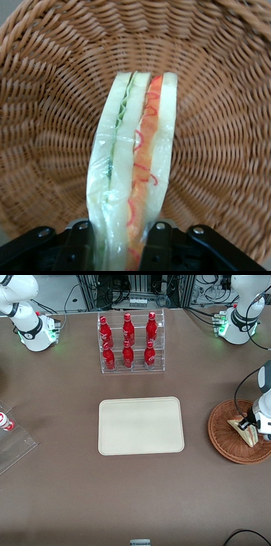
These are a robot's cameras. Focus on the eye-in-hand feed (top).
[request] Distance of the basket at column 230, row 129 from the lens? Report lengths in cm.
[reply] I'd estimate 20.8 cm.
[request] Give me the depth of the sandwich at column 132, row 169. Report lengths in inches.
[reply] Close to 5.1 in.
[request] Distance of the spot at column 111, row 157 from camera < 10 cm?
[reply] No.
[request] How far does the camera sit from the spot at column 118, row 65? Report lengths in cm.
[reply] Its depth is about 20.5 cm.
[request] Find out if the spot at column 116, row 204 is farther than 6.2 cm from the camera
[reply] Yes.
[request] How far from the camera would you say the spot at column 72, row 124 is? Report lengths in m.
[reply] I'd say 0.220 m.
